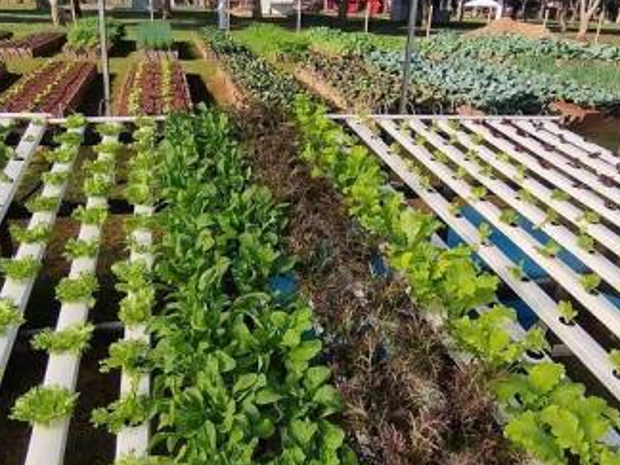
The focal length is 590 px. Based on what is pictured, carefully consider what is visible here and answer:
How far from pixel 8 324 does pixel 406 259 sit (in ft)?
5.35

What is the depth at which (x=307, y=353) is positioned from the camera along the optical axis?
201 cm

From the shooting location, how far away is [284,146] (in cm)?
404

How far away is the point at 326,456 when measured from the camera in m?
1.68

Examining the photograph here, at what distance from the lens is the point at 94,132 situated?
4670mm

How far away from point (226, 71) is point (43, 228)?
1116cm

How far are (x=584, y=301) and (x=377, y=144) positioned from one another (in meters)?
2.14

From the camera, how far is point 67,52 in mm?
17572

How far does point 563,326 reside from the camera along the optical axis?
93.0 inches

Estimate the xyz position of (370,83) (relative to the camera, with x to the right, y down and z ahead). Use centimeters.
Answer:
(112, -277, 1100)

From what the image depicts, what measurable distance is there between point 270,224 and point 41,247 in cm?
115

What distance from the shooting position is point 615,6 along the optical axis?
68.9 m

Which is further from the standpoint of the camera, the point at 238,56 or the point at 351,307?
the point at 238,56

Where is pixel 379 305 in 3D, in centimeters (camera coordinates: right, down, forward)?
(28, 29, 233)

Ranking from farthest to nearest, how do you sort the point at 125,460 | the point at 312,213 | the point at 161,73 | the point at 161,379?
the point at 161,73 → the point at 312,213 → the point at 161,379 → the point at 125,460

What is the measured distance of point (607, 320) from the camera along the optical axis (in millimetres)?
2436

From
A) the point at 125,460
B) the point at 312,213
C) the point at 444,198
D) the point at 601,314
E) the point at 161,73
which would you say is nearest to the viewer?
the point at 125,460

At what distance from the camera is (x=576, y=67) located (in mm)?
15166

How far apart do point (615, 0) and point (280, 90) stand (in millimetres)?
71824

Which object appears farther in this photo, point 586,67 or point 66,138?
point 586,67

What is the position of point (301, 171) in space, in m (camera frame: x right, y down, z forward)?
(-0.05, -0.38, 3.72)

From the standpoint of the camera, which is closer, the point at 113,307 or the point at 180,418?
the point at 180,418

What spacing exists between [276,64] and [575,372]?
44.5 feet
